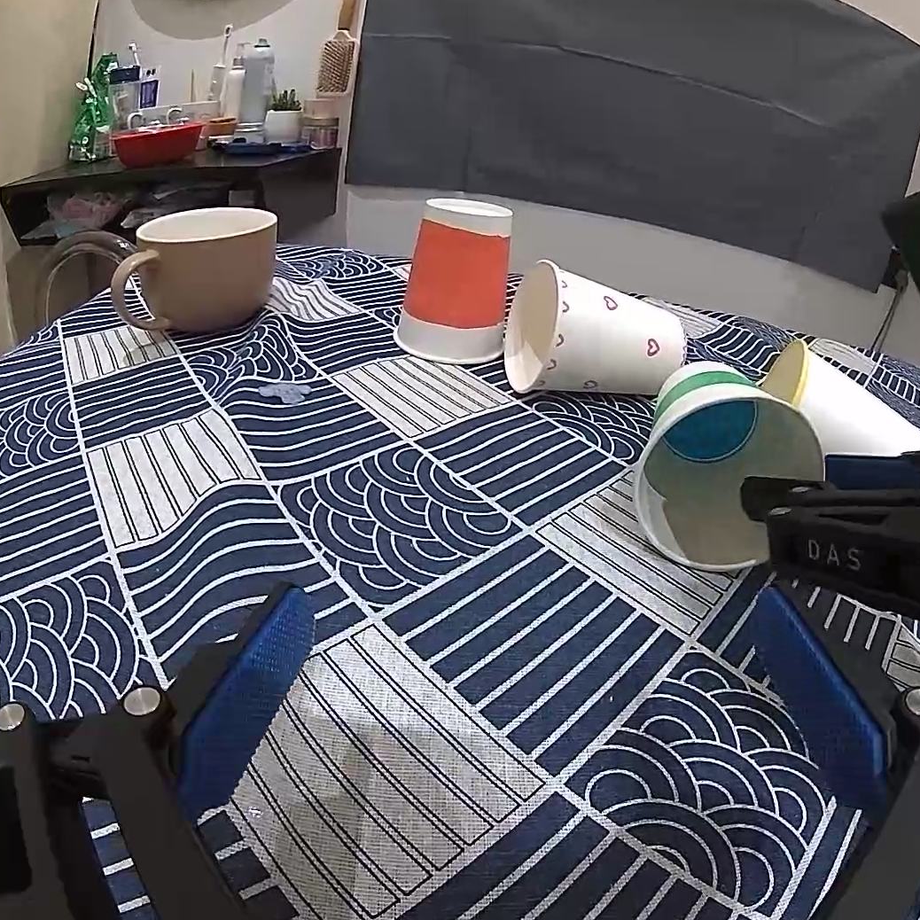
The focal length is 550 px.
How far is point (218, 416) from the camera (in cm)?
23.5
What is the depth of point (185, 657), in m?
0.13
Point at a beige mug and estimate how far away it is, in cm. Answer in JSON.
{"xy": [204, 266], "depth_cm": 26.9}
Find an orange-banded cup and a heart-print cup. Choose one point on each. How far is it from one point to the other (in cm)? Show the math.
Orange-banded cup: pixel (455, 302), depth ≈ 31.2 cm
Heart-print cup: pixel (578, 334), depth ≈ 27.4 cm
Difference across the image ≈ 7.3 cm
Depth difference = 31.2 − 27.4 = 3.8 cm
Straight-line distance = √(difference across the image² + depth difference²) = √(7.3² + 3.8²) = 8.2 cm
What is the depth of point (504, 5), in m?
0.76
